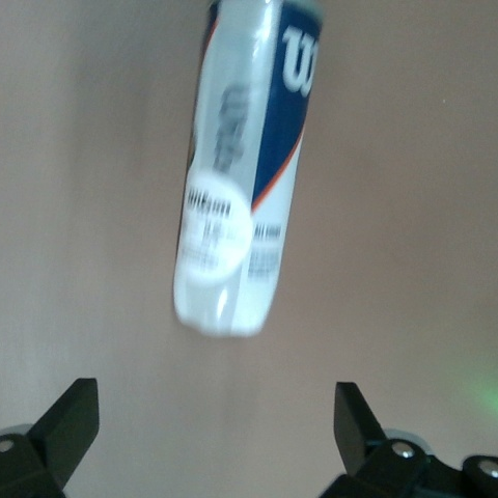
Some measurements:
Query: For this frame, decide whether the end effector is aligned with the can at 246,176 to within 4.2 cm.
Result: No.
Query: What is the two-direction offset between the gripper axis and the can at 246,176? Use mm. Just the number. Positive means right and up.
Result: [12, 101]
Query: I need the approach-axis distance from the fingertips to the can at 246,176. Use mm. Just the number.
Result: 92
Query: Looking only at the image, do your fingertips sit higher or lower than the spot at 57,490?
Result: Higher.
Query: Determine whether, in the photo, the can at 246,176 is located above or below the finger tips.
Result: Above.
